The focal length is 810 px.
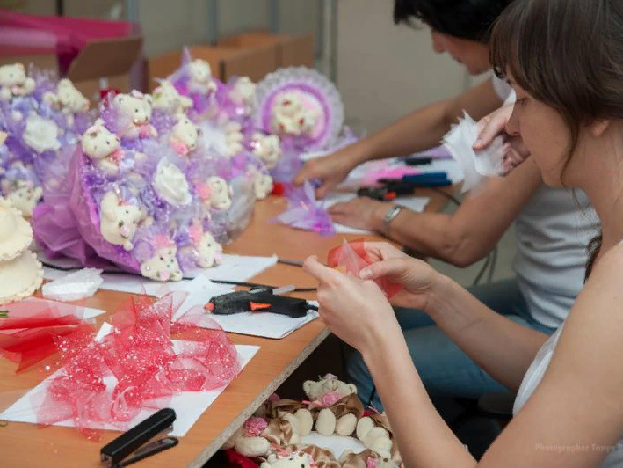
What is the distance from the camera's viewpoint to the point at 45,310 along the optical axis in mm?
1336

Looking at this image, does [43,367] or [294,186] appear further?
[294,186]

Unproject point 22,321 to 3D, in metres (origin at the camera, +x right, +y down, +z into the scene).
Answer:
(-0.46, 0.14, 1.29)

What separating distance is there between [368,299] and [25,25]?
1.67 m

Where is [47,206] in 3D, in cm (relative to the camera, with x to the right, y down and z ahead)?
(-52, -5, 160)

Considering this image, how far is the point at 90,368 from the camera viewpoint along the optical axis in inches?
45.4

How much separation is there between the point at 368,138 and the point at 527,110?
122 centimetres

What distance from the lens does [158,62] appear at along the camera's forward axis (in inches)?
111

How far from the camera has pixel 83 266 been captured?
5.22 ft

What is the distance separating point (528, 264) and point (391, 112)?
3087mm

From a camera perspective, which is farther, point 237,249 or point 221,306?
point 237,249

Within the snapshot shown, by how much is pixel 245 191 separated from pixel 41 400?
0.90 m

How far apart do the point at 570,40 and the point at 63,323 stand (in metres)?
0.87

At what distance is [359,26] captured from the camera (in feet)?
15.6

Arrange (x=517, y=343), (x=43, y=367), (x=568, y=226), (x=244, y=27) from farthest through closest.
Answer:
(x=244, y=27), (x=568, y=226), (x=517, y=343), (x=43, y=367)

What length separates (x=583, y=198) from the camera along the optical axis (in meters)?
1.66

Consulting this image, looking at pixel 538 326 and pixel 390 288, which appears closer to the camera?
pixel 390 288

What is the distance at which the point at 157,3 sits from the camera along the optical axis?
10.9 ft

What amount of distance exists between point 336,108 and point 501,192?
30.7 inches

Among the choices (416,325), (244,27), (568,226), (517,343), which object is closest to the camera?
(517,343)

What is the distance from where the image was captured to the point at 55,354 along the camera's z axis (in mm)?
1245

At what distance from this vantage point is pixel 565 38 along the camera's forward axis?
98cm

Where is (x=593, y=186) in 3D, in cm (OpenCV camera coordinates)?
(38, -6, 108)
